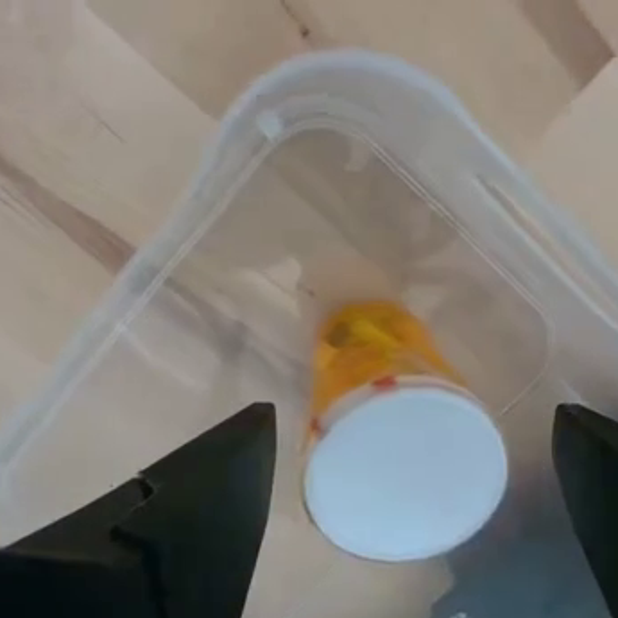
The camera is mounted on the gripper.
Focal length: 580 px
<question>Is the breadth of the white cap smaller than 2.4 cm? Yes or no?</question>
<answer>no</answer>
<question>Depth to the white cap, please.</question>
<answer>about 13.1 cm</answer>
